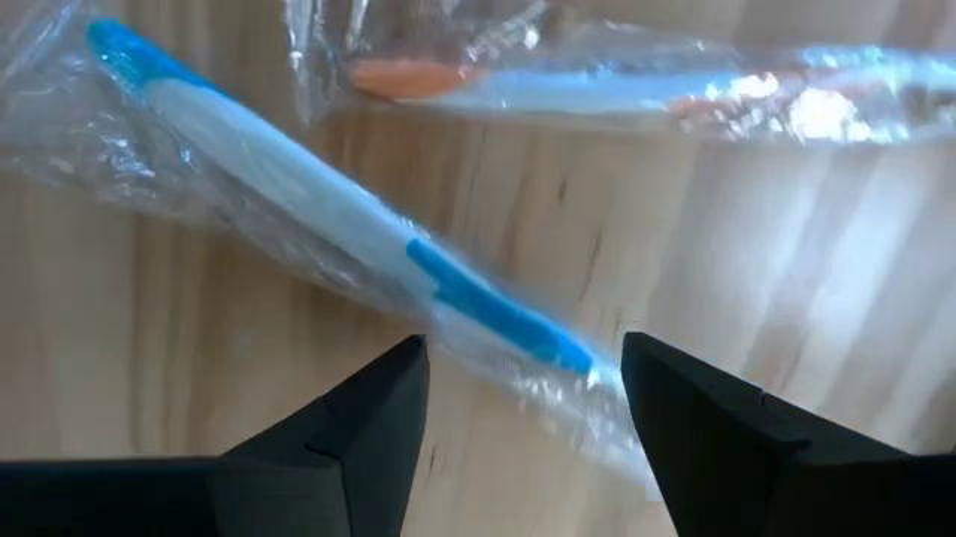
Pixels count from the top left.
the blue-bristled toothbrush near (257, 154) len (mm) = 118
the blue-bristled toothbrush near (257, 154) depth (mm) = 85
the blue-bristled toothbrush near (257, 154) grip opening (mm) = 12
